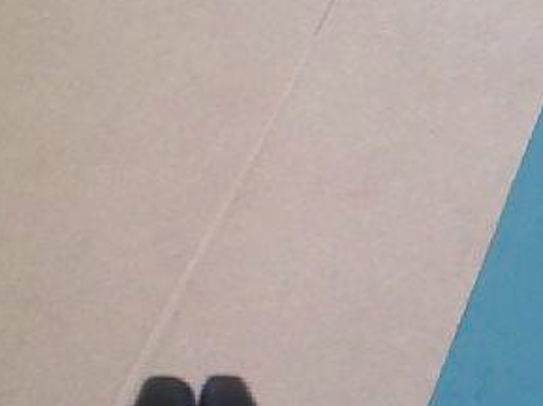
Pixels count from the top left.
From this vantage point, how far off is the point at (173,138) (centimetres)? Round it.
~38 centimetres.
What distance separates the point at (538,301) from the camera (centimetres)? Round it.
~37 centimetres.
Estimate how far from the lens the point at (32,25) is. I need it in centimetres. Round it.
~40 centimetres.
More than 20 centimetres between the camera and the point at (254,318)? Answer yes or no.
Yes.
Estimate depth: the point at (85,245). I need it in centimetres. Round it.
~36 centimetres.
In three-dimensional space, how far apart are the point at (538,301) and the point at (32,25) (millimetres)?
~238 millimetres.
